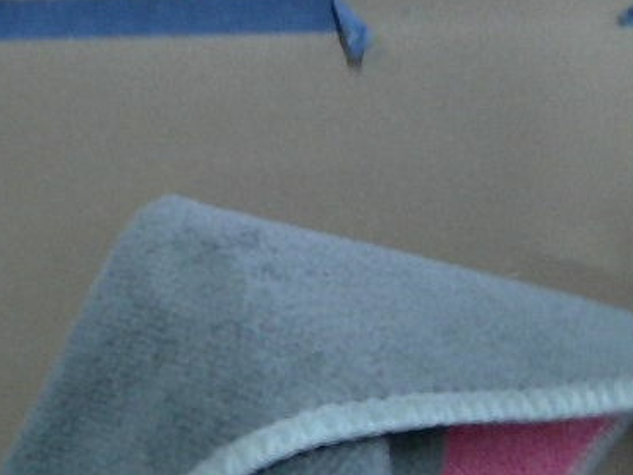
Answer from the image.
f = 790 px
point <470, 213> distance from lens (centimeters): 19.5
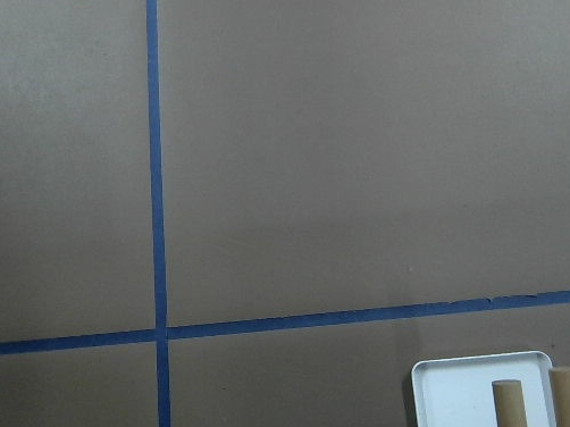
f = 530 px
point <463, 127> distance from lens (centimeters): 44.5
